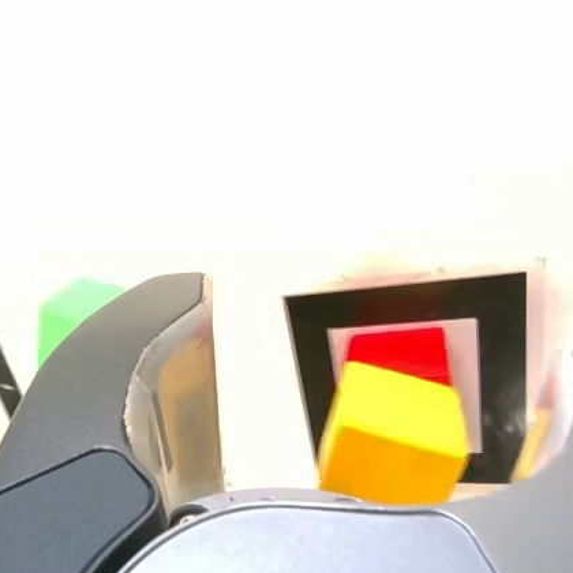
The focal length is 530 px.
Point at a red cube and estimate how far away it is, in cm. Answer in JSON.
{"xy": [400, 351], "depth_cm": 21.7}
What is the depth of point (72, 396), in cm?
8.2
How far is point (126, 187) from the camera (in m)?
0.241
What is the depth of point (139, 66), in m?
0.216
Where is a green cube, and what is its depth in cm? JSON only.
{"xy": [70, 313], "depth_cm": 23.8}
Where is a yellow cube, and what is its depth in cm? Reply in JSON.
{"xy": [393, 434], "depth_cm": 16.3}
